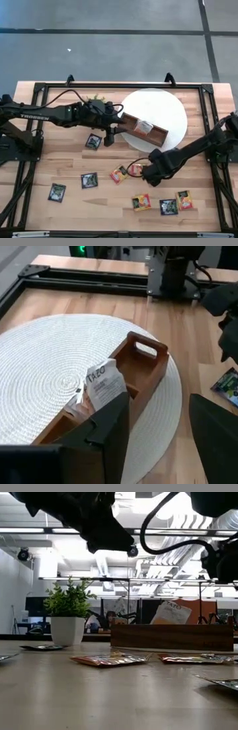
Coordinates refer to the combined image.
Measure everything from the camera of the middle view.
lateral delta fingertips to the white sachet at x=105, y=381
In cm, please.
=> Left by 5.9 cm
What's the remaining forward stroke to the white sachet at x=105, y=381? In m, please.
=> 0.147 m
